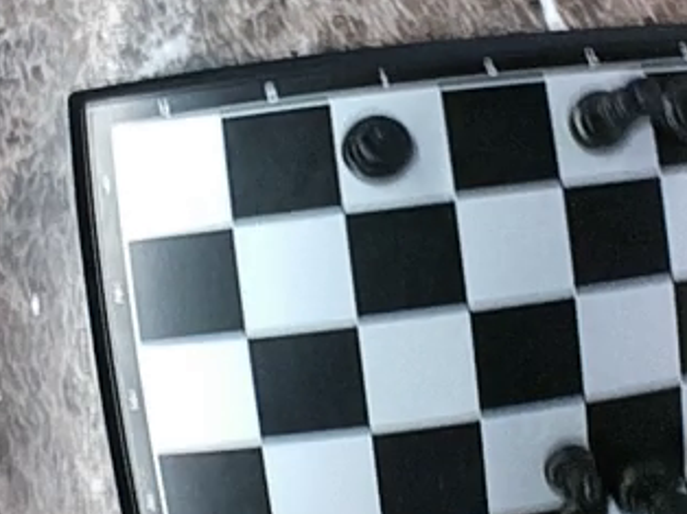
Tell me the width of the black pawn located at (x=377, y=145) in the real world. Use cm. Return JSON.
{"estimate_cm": 2.0}
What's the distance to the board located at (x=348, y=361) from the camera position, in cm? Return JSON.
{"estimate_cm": 20.9}
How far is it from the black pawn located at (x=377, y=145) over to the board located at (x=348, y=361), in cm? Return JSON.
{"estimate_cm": 6.1}
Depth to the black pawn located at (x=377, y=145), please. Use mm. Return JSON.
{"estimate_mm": 209}
